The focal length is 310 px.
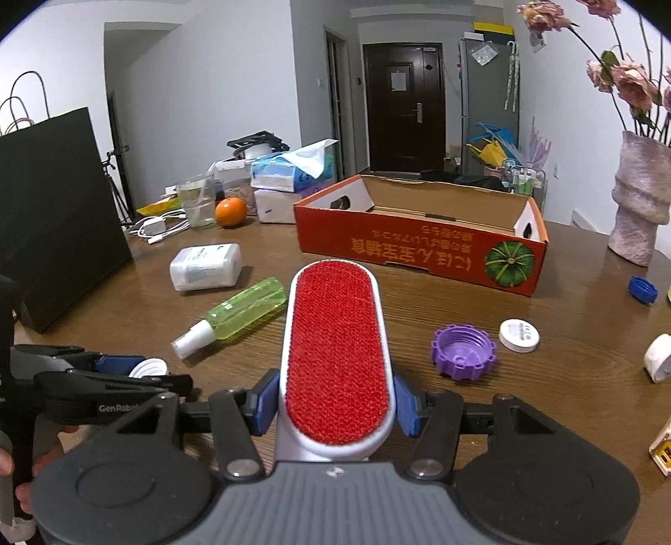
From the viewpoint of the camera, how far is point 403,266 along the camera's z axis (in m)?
0.385

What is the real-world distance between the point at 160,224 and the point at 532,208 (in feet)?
2.365

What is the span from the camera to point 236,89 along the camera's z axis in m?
2.379

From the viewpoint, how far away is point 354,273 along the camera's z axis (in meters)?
0.175

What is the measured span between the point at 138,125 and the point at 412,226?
13.826 feet

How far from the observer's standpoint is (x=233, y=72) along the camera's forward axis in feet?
7.480

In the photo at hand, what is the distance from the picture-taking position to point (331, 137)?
10.589 ft

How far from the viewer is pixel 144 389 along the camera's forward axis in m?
0.162

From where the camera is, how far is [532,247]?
28.5 cm

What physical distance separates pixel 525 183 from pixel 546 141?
414mm

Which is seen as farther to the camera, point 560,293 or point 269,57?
point 269,57

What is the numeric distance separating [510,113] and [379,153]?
2516 millimetres

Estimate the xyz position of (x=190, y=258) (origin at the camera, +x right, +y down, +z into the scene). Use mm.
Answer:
(-185, -57, 364)

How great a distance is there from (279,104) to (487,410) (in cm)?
300.7

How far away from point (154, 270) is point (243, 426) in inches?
18.97

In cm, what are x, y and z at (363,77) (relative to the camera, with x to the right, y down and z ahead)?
(40.8, -336.4, 376.5)

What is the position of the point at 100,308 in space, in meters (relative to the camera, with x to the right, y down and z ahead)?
(-0.353, 0.008, 0.369)

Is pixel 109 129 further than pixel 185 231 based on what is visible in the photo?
Yes

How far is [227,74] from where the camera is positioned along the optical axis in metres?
2.302

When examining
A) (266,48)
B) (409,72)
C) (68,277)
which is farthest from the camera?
(409,72)

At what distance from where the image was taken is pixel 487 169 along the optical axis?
2.270 m

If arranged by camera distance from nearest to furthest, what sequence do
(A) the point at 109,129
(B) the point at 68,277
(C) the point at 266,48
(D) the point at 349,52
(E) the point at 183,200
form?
1. (B) the point at 68,277
2. (E) the point at 183,200
3. (A) the point at 109,129
4. (C) the point at 266,48
5. (D) the point at 349,52

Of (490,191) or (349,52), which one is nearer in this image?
(490,191)
